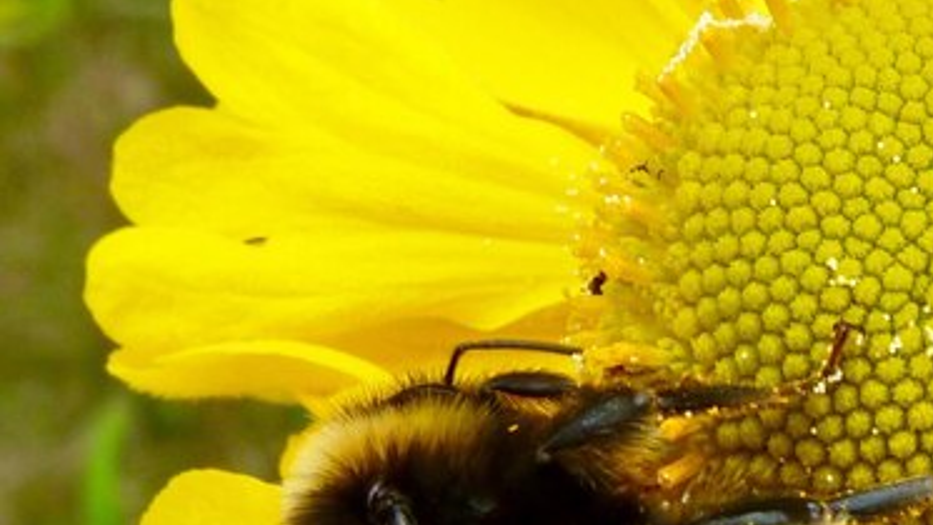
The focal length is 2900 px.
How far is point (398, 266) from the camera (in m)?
0.084
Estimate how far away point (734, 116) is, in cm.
7.7
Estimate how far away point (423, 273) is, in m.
0.084
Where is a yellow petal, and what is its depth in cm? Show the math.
Location: (308, 298)
Opposite edges: (93, 313), (574, 283)
Size in the image = √((574 − 93)² + (313 − 283)²) = 482 px
Real size ≈ 1.4 cm
Depth = focal length × real size ÷ size in the image = 2900 × 1.4 ÷ 482 = 8.4 cm
